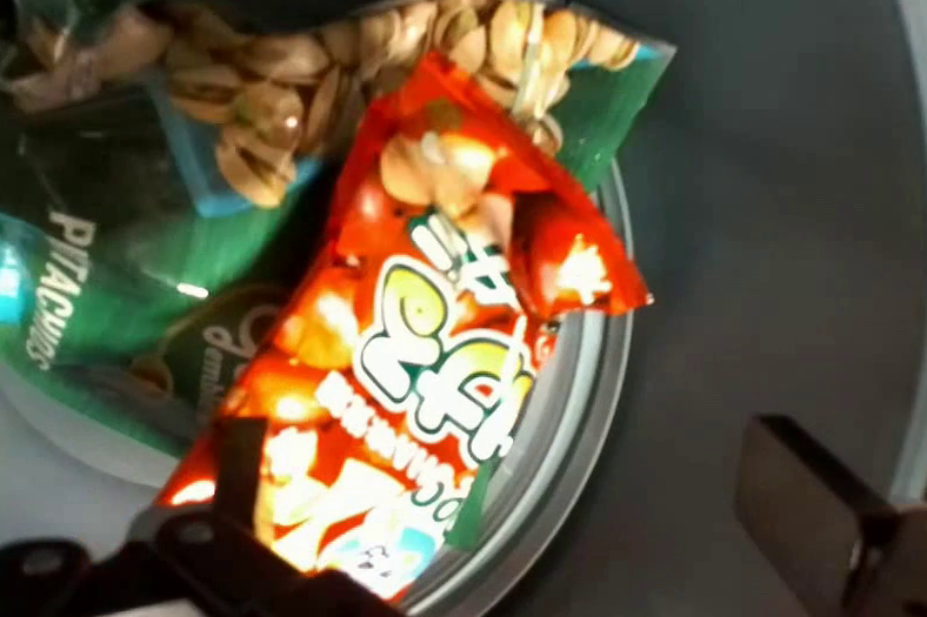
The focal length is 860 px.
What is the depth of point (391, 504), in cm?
19.5
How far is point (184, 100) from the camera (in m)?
0.175
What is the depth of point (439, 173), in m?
0.182
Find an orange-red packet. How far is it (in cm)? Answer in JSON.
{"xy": [473, 249], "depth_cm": 18.7}
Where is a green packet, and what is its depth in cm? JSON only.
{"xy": [24, 179], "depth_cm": 17.8}
